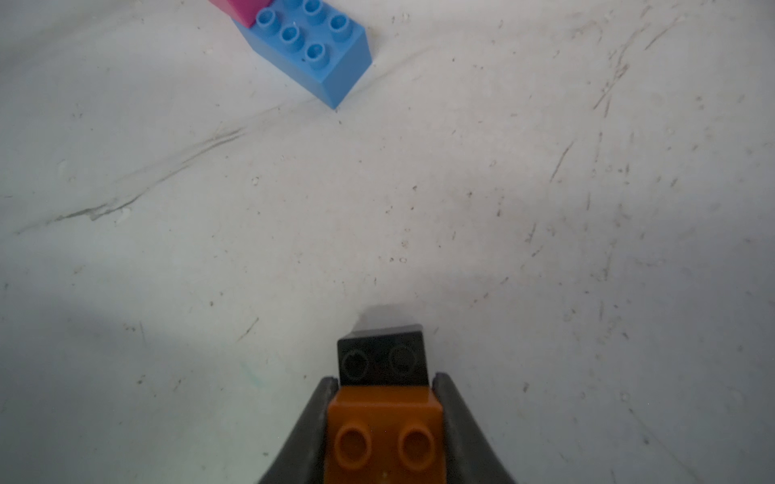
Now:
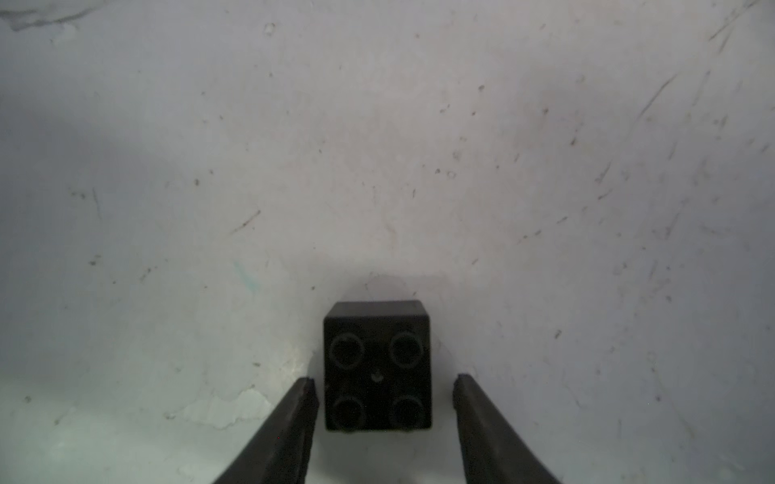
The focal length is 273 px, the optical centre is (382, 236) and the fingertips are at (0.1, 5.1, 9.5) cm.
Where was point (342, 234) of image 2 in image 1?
[322, 325]
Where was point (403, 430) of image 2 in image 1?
out of view
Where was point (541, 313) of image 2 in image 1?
[506, 369]
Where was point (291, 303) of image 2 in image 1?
[288, 393]
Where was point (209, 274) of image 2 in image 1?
[223, 377]
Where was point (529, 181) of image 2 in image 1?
[468, 253]
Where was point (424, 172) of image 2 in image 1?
[380, 262]
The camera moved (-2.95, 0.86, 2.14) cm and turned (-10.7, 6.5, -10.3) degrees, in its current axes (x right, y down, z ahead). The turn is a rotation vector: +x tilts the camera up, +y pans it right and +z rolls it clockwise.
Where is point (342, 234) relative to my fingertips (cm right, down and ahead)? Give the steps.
Same point in image 1: (322, 325)
Lens distortion: small
With the camera's turn undone = (322, 325) rotated by (10.7, -6.5, 10.3) degrees = (281, 259)
Disparity in x = 281 - 342 = -61 px
Pixels from centre = 281 - 382 = -101 px
Depth = (focal length × move right - pixels from centre × move ahead) / disparity = (273 × (-2.95) - (-101) × 2.14) / (-61) = (-805.35 - (-216.14)) / (-61) = -589.21 / (-61) = 9.7 cm
Right of the camera = (x - centre x) × depth / focal length = (342 - 382) × 9.7 / 273 = -1.4 cm
Down from the camera = (y - centre y) × depth / focal length = (234 - 236) × 9.7 / 273 = -0.1 cm
From the fingertips = (right, down, depth) - fingertips = (-1.4, -0.1, 9.7) - (0.1, 5.1, 9.5) = (-1.5, -5.2, 0.2) cm
Between the fingers? no
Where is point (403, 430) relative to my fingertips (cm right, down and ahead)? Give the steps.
Same point in image 1: out of view, so can't triangulate
Estimated depth ≈ 7.8 cm
Right of the camera ≈ 0.6 cm
Down from the camera ≈ 5.2 cm
From the fingertips = (right, down, depth) - fingertips = (0.6, 5.2, 7.8) - (0.1, 5.1, 9.5) = (0.5, 0.1, -1.7) cm
Between the fingers? yes
